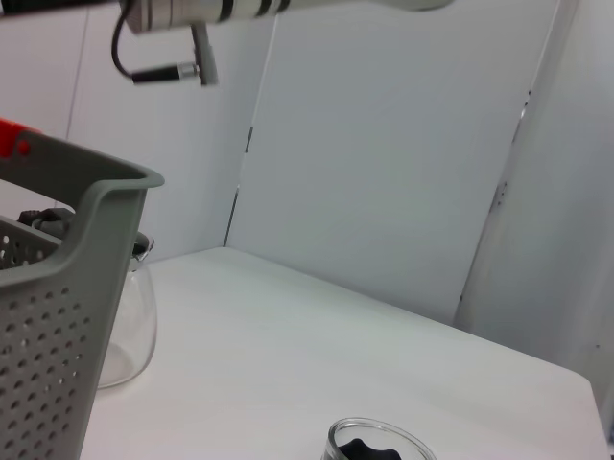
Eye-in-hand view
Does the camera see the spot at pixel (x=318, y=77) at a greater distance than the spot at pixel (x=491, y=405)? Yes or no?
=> Yes
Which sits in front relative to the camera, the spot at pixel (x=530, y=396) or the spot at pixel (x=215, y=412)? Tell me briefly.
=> Looks like the spot at pixel (x=215, y=412).
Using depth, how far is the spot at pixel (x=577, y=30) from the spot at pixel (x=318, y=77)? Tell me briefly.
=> About 38.6cm, straight-line.
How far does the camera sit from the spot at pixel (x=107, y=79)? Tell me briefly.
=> That's 63.5cm.
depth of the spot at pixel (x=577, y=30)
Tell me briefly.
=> 86.2cm.
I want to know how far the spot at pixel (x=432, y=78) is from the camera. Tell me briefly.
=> 89.4cm from the camera.
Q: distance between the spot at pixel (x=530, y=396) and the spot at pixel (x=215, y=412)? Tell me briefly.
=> ~40.6cm
